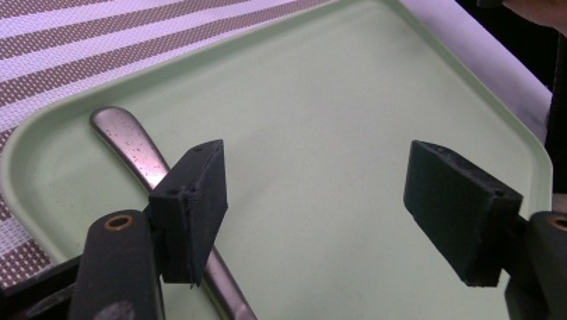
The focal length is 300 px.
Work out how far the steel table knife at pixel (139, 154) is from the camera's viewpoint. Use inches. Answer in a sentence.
In this image, the depth of the steel table knife at pixel (139, 154) is roughly 5.3 inches.

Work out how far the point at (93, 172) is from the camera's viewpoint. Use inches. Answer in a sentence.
In this image, the depth of the point at (93, 172) is roughly 5.0 inches.

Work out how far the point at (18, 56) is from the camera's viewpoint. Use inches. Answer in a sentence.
In this image, the depth of the point at (18, 56) is roughly 5.5 inches.

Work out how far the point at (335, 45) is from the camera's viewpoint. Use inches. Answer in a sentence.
In this image, the depth of the point at (335, 45) is roughly 10.1 inches.

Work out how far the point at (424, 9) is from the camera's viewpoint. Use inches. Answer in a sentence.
In this image, the depth of the point at (424, 9) is roughly 15.5 inches.

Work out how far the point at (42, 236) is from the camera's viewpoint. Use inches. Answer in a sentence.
In this image, the depth of the point at (42, 236) is roughly 4.0 inches.

